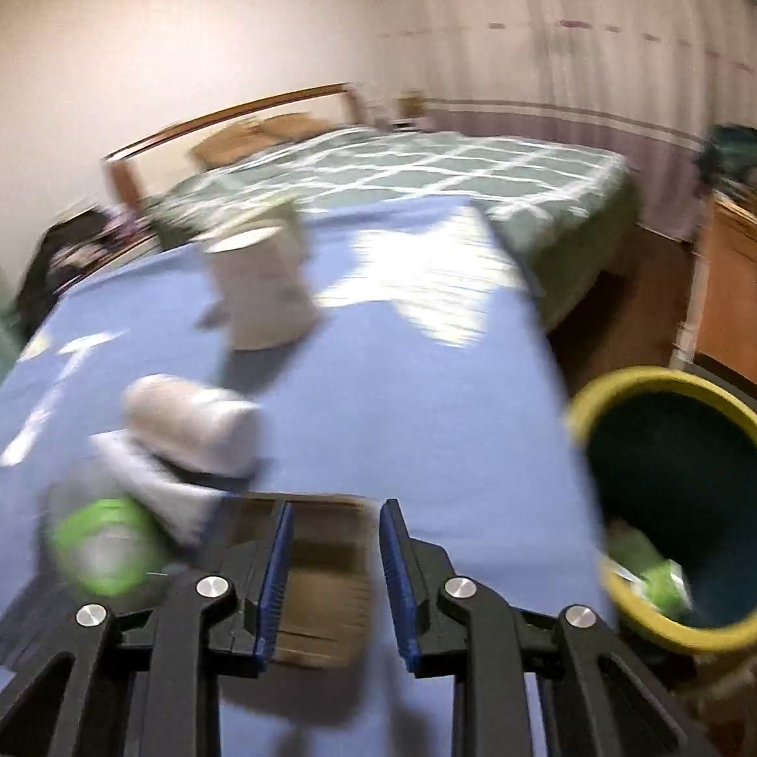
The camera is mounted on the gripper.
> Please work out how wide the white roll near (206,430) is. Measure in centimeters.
~4.4 cm.
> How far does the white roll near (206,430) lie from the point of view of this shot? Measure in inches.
~7.4 in.
